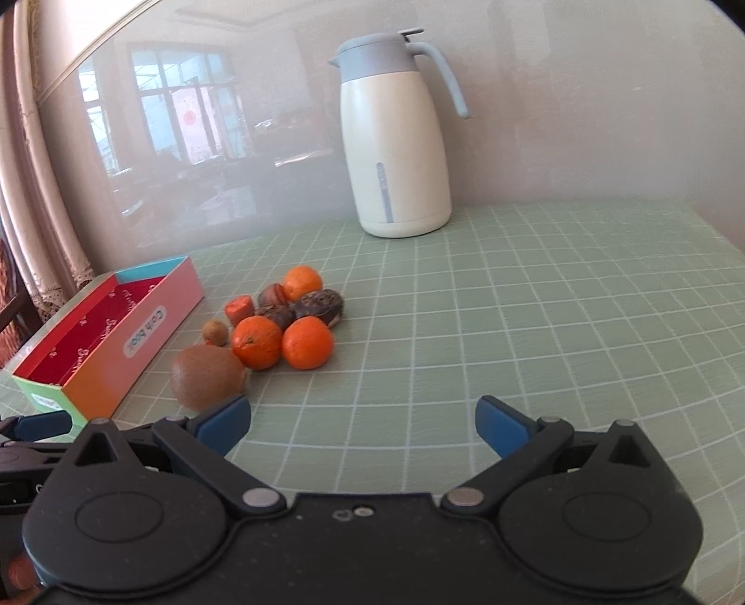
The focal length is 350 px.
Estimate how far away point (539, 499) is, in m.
0.05
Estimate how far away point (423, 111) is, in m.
0.36
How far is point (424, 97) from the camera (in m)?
0.36
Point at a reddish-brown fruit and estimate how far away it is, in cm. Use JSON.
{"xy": [241, 307], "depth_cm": 33.1}
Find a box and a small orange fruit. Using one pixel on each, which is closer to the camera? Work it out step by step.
Box: at (81, 370), depth ≈ 22.6 cm
Small orange fruit: at (308, 339), depth ≈ 25.1 cm
Compare the depths: 22.6 < 25.1
Closer to the camera: box
